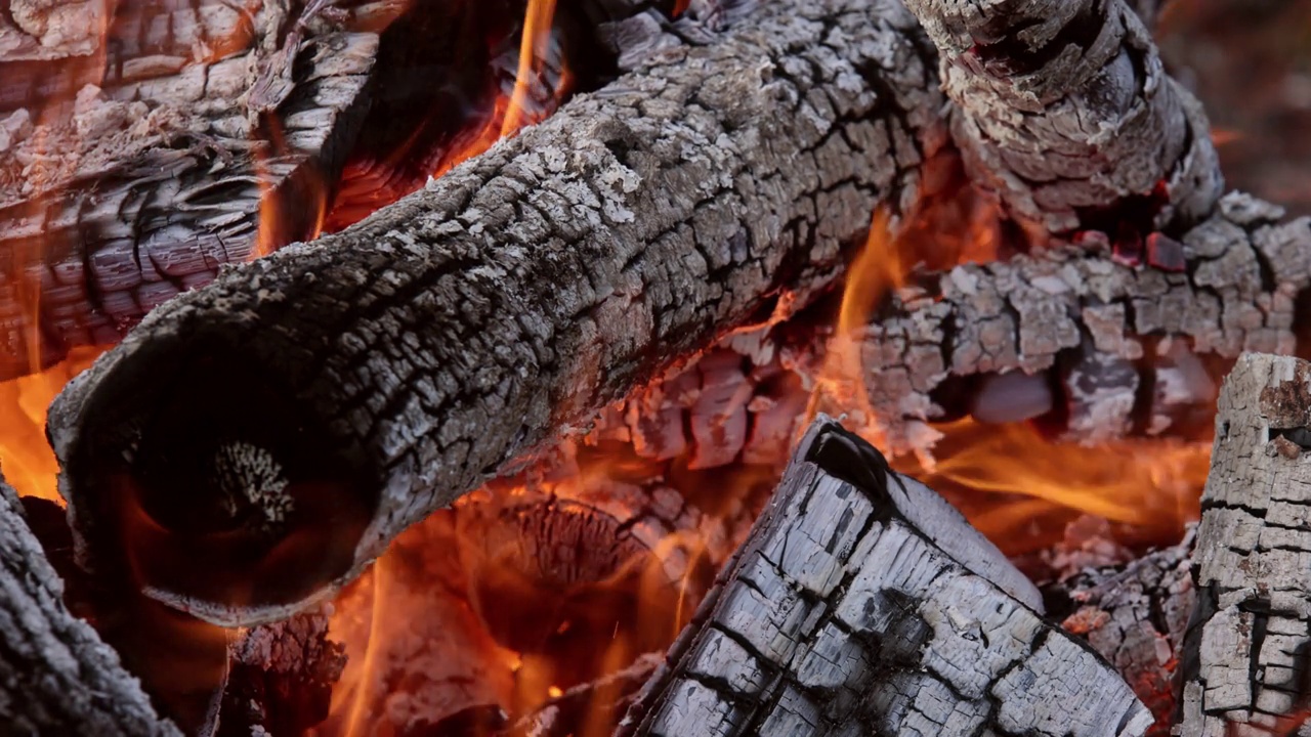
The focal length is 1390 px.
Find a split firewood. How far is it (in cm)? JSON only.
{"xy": [876, 621], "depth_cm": 36.9}
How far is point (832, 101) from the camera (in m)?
0.47
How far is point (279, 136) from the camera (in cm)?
44.0
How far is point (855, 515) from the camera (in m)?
0.37
